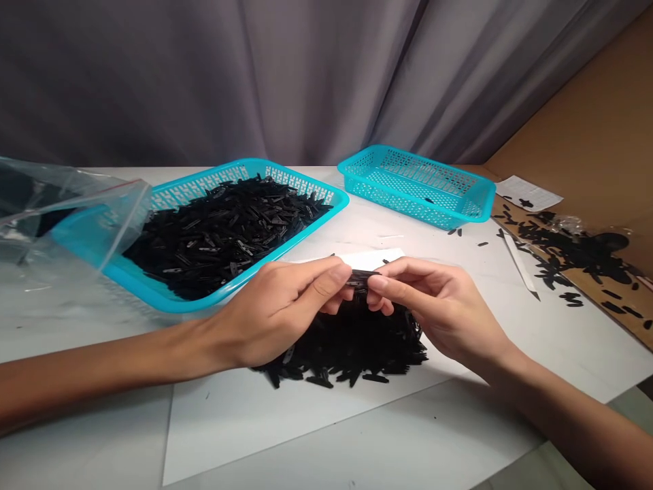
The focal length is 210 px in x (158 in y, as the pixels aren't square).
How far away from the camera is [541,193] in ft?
1.500

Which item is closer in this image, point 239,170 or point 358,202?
point 239,170

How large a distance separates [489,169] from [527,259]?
39.3 centimetres

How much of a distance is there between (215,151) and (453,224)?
495mm

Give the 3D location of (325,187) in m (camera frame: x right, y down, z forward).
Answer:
(-0.002, -0.120, 0.328)

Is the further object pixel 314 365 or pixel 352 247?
pixel 352 247

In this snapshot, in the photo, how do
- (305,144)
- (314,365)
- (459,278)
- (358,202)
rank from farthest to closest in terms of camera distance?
(305,144)
(358,202)
(314,365)
(459,278)

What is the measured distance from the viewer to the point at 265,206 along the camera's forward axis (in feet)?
0.947

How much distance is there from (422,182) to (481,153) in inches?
10.04

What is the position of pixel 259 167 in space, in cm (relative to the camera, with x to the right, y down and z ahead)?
(-11.3, -17.4, 36.1)

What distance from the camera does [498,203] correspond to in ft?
1.470

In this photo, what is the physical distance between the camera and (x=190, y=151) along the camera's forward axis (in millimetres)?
416

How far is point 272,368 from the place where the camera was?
21.0cm

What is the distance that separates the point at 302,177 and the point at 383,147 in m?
0.248

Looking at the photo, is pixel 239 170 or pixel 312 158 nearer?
pixel 239 170

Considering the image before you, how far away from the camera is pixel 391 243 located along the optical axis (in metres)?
0.341

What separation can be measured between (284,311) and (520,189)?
0.654m

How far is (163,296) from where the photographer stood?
190mm

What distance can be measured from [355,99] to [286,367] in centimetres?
50.6

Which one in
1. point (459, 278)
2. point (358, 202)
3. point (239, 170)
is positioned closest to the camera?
point (459, 278)

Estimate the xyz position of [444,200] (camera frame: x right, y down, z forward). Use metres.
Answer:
(0.257, -0.130, 0.445)

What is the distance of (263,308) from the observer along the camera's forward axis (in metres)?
0.134

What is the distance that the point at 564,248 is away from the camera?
0.370 m
